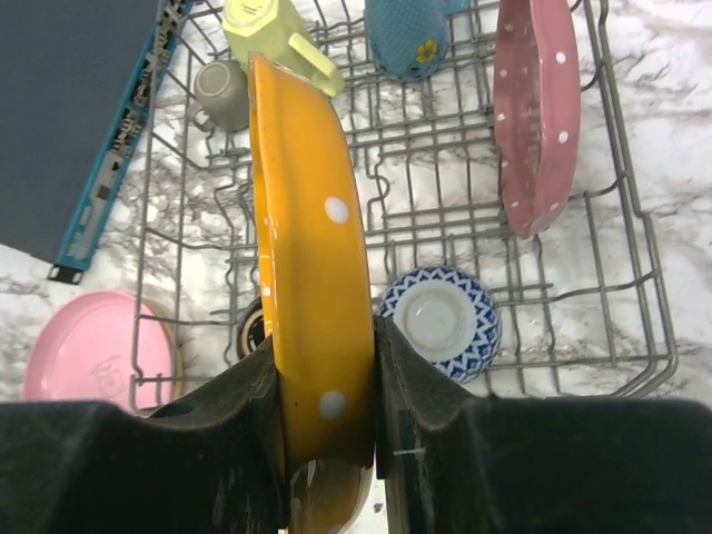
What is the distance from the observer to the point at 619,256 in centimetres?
39.6

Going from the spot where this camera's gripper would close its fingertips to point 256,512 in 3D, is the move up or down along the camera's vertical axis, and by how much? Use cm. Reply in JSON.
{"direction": "down", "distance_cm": 2.2}

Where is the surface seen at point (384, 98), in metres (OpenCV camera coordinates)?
(0.028, -0.191, 0.483)

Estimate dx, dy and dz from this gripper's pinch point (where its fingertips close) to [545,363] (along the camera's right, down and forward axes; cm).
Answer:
(17.4, 6.5, 24.3)

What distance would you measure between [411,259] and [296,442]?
1.140 feet

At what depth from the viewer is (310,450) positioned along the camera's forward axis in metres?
0.107

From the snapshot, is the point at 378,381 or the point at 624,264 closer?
the point at 378,381

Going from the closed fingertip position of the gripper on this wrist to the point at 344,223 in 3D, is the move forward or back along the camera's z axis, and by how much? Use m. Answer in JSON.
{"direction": "back", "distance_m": 0.039}

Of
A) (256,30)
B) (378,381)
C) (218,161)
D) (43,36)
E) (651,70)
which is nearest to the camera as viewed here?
(378,381)

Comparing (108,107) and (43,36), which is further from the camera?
(43,36)

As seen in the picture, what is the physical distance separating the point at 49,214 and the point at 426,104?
45.8cm

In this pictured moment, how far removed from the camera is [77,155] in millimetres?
520

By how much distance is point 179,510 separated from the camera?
52mm

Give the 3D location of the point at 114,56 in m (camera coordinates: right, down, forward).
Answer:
(-0.305, -0.266, 0.536)

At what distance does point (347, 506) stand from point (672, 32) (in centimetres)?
52.8

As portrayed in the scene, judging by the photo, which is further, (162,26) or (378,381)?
(162,26)

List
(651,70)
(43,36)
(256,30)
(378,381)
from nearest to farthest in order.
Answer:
(378,381) → (256,30) → (651,70) → (43,36)

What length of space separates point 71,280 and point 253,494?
565mm

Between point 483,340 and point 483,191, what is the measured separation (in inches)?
6.20

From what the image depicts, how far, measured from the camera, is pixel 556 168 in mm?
267

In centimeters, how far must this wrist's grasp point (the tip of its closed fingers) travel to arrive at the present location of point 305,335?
4.8

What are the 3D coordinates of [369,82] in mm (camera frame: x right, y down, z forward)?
(12, -209, 485)

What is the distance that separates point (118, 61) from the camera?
1.747ft

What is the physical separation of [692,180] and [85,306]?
64.1 centimetres

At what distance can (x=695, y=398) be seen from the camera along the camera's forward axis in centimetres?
36.3

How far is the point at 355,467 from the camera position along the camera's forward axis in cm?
11.5

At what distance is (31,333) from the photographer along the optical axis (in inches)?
21.31
